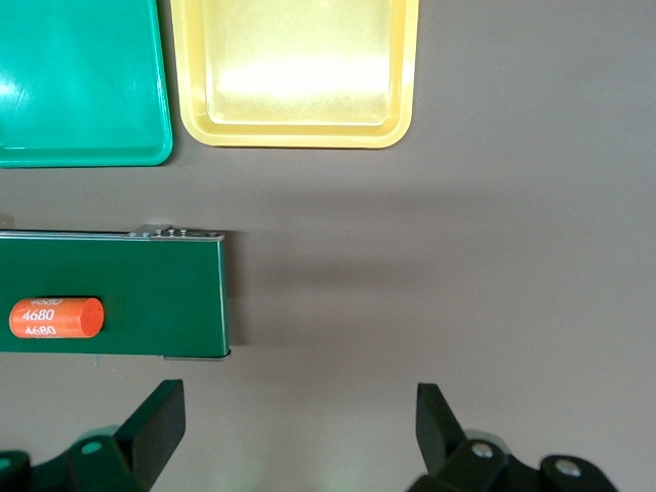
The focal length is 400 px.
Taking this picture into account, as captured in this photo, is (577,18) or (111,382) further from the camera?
(111,382)

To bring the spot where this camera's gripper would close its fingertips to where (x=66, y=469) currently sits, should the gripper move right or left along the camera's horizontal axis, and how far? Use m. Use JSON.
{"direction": "left", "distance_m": 0.055}

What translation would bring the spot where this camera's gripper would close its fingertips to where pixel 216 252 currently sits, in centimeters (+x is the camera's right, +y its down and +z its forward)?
(-12.1, -5.4, 29.5)

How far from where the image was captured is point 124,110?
0.47m

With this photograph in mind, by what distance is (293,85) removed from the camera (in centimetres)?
46.7

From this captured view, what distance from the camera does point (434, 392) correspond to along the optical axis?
0.14 meters

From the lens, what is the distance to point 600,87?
0.46 m

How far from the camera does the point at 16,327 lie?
0.44m

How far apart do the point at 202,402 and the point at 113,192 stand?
1.075 feet

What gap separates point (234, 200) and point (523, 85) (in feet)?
1.24

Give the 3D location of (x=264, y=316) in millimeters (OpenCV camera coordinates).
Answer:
(-91, 95, 551)

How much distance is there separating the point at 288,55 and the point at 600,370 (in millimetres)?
604

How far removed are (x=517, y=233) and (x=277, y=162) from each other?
32.1cm

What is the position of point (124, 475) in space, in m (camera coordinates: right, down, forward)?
(-0.047, 0.052, 0.090)

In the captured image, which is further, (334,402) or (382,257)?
(334,402)

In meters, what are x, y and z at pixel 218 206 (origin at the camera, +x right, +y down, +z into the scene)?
(-0.143, -0.053, 0.510)

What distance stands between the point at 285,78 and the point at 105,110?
0.730ft

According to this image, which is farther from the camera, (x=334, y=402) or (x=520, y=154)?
(x=334, y=402)

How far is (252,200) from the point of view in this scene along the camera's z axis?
0.51 meters

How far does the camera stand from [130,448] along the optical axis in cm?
11.2

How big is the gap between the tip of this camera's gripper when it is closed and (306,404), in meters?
0.46

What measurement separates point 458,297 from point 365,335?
0.14m

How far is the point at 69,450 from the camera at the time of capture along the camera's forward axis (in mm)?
104

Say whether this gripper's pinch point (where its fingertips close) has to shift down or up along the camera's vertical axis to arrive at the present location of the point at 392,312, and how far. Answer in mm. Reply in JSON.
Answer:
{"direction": "down", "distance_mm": 29}

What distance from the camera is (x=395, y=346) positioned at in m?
0.56
